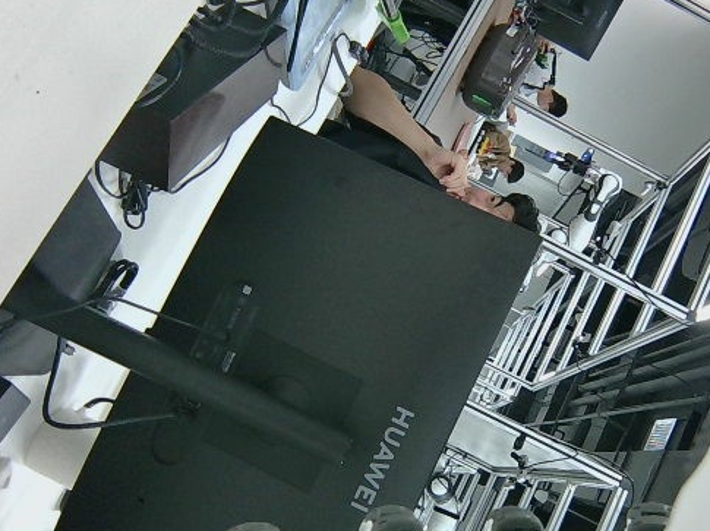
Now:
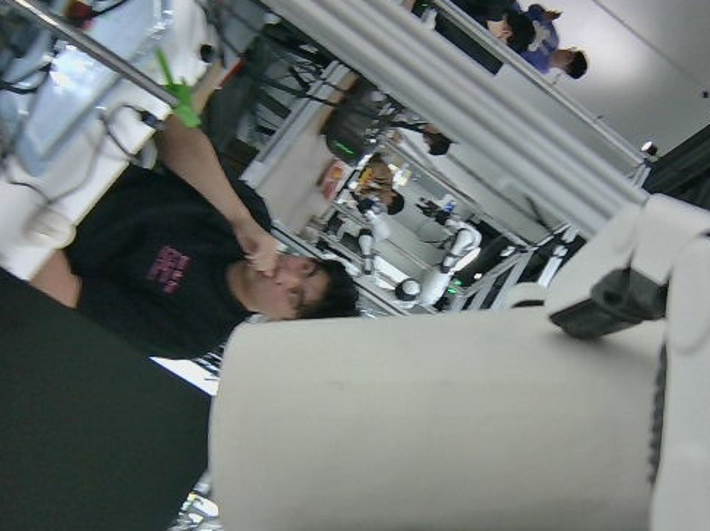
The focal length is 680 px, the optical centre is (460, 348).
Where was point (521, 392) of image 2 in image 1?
out of view
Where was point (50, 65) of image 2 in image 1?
out of view
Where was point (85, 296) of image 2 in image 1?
hidden
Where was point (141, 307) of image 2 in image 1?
hidden
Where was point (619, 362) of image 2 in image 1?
out of view
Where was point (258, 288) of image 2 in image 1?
hidden
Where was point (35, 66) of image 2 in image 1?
out of view
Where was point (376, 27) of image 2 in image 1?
out of view
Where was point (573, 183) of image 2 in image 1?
out of view
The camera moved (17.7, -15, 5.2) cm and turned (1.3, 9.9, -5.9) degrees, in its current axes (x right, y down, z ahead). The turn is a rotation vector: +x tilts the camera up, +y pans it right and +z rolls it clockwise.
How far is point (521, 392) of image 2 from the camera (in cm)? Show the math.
Match in image 1: out of view, so can't triangulate
Depth ≈ 13.7 cm
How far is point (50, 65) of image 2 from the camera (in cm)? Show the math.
Match in image 1: out of view, so can't triangulate
Depth ≈ 67.1 cm
